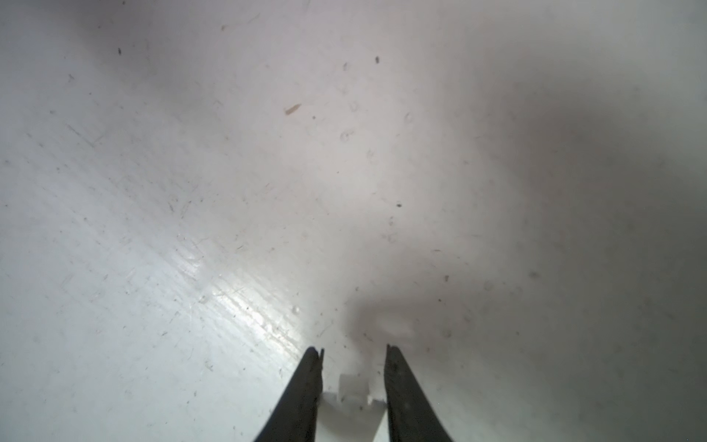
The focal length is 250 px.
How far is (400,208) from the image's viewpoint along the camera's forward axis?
11.9 cm

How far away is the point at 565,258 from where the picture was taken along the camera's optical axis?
119 millimetres

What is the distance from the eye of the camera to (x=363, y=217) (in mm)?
119

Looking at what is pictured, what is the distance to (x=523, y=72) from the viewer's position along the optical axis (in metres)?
0.120

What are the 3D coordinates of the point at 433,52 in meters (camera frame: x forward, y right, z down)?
(0.120, 0.039, -0.074)

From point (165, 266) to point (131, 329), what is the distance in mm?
33

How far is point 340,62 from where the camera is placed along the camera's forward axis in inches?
4.71

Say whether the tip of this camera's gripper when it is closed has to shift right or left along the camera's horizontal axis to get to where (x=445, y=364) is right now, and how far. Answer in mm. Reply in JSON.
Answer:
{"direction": "right", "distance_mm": 45}

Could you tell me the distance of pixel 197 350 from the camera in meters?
0.119

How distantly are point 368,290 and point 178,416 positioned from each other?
10.7 cm

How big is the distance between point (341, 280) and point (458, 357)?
6.6 centimetres

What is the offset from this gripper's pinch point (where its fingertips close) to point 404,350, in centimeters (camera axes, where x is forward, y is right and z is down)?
(2.5, 2.6, 0.9)

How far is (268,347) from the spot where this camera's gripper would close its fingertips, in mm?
47

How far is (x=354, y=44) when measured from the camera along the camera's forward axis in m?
0.120

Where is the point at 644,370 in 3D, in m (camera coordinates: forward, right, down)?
(0.117, 0.139, 0.068)

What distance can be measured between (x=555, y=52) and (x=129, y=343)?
244mm

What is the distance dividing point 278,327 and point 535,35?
0.181 metres

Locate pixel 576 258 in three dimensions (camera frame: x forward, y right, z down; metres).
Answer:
(0.118, 0.107, 0.019)

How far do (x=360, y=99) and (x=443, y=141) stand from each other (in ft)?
0.144

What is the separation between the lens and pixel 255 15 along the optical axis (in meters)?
0.120

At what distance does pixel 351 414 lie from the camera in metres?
0.110

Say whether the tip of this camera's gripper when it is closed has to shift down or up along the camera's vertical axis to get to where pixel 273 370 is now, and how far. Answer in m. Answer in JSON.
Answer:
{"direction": "down", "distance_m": 0.018}
